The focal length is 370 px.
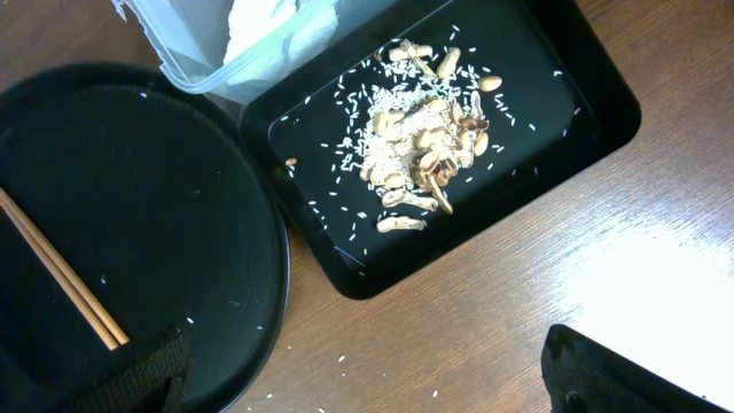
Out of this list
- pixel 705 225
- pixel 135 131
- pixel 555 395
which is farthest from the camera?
pixel 135 131

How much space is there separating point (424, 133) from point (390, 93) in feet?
0.158

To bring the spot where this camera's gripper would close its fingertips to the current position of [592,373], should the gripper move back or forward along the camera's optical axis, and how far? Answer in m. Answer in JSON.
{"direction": "back", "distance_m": 0.021}

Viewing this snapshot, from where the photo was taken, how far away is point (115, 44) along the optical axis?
0.357 m

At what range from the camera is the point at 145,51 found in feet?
1.159

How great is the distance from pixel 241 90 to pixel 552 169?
273 mm

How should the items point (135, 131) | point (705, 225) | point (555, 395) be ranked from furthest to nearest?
point (135, 131) → point (705, 225) → point (555, 395)

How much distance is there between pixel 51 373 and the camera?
378 mm

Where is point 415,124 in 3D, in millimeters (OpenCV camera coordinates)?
(44, -70, 320)

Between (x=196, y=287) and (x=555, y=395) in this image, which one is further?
(x=196, y=287)

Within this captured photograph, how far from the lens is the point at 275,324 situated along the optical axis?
33.6cm

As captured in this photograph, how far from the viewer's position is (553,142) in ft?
1.022

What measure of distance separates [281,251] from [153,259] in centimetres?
13.3

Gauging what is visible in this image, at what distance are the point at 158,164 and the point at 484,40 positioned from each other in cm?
31.7

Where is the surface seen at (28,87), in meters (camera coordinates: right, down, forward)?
(-0.316, -0.111, 0.348)

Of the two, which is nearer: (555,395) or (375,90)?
(555,395)

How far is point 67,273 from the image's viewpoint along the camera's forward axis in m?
0.368

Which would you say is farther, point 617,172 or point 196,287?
point 196,287

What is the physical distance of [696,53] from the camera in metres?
0.297

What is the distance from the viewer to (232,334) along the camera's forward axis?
35.1 centimetres

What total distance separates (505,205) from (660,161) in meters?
0.130

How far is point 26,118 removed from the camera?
36.3 centimetres

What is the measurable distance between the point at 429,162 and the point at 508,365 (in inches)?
7.52

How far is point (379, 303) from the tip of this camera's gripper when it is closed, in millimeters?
247

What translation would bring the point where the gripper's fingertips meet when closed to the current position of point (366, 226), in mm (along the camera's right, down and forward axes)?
(2, -16, 239)

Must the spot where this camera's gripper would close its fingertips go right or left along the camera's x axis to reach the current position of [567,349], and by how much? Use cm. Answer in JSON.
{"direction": "right", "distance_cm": 4.6}

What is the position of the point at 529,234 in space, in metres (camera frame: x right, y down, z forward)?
(0.142, 0.025, 0.318)
